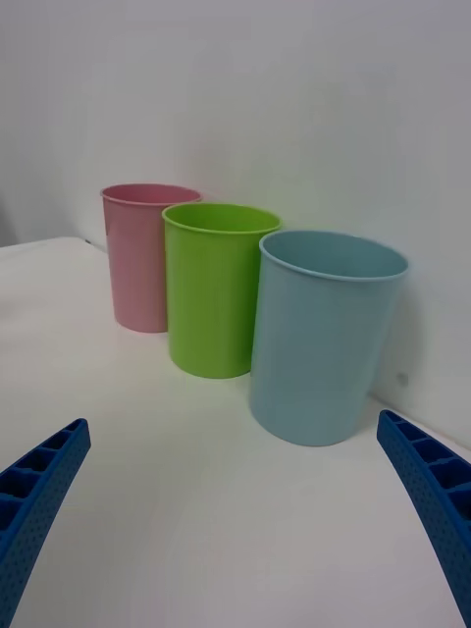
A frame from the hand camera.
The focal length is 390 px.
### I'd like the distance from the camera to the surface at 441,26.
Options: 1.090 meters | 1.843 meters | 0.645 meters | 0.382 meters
0.382 meters

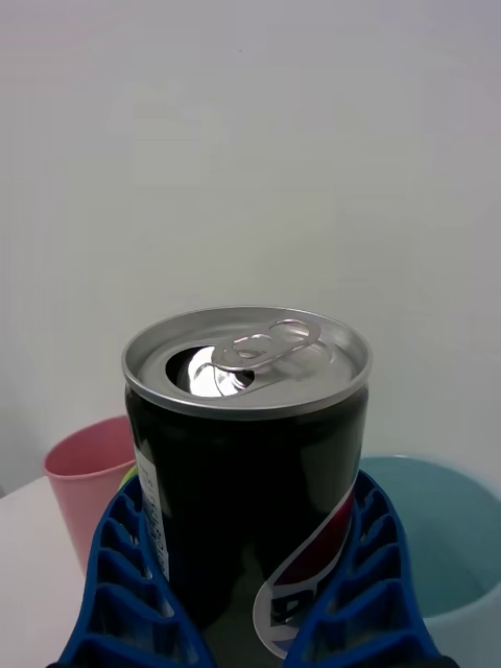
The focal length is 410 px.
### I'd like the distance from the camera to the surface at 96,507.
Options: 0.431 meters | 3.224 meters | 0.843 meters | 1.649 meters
0.431 meters

